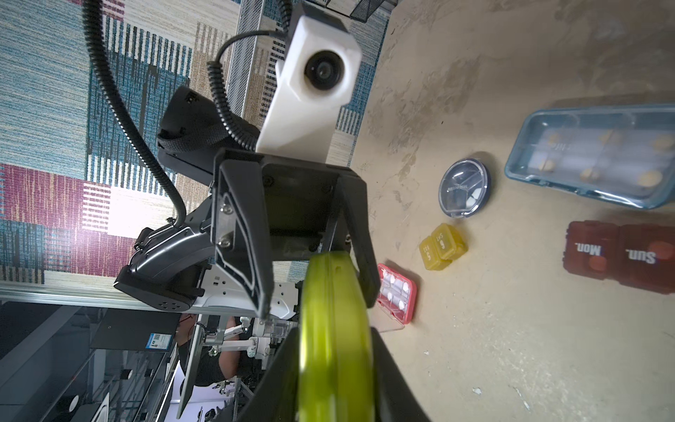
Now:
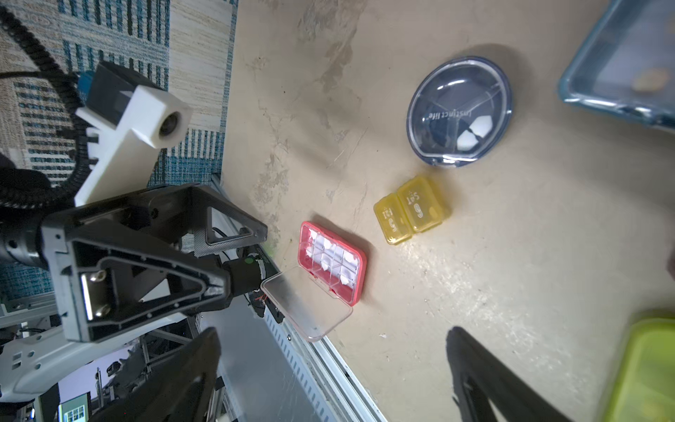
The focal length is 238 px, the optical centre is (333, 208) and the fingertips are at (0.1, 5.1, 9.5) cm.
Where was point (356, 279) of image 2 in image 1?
[408, 303]
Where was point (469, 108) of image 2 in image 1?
[471, 185]
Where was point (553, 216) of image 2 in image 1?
[521, 245]
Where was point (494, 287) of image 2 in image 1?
[494, 299]
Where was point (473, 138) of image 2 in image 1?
[473, 200]
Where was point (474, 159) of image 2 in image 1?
[473, 211]
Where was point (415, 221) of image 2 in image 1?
[440, 251]
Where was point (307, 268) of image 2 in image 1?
[378, 299]
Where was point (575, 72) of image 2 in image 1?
[510, 163]
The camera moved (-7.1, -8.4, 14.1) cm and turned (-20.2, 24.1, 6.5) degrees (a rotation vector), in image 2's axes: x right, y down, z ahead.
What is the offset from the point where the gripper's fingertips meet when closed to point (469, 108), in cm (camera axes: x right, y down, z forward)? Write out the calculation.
Match in image 1: (471, 185)
Lens distortion: small
With the camera's turn undone = (471, 185) rotated by (20.2, -24.1, -6.5) degrees = (357, 92)
Parallax in x = 357 - 469 = -112 px
Pixels from centre = 357 - 333 = 24 px
Depth = (focal length × move right - pixels from centre × move ahead) / parallax = (238 × (-7.1) - 24 × 14.1) / (-112) = (-1689.8 - 338.4) / (-112) = -2028.2 / (-112) = 18.1 cm
Right of the camera ≈ 10.3 cm
Down from the camera ≈ -7.1 cm
Offset = (right, down, depth) - fingertips = (10.3, -7.1, 18.1) - (0.1, 5.1, 9.5) = (10.2, -12.2, 8.6) cm
Is that point where the fingertips would close? no
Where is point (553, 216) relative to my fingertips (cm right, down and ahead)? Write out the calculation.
Match in image 1: (521, 245)
Lens distortion: small
With the camera's turn undone = (521, 245) rotated by (20.2, -24.1, -6.5) degrees = (393, 147)
Parallax in x = 393 - 553 = -160 px
Pixels from centre = 393 - 333 = 60 px
Depth = (focal length × move right - pixels from centre × move ahead) / parallax = (238 × (-7.1) - 60 × 14.1) / (-160) = (-1689.8 - 846) / (-160) = -2535.8 / (-160) = 15.8 cm
Right of the camera = (x - centre x) × depth / focal length = (553 - 333) × 15.8 / 238 = 14.6 cm
Down from the camera = (y - centre y) × depth / focal length = (216 - 208) × 15.8 / 238 = 0.5 cm
Offset = (right, down, depth) - fingertips = (14.6, 0.5, 15.8) - (0.1, 5.1, 9.5) = (14.5, -4.6, 6.3) cm
Is that point where the fingertips would close? no
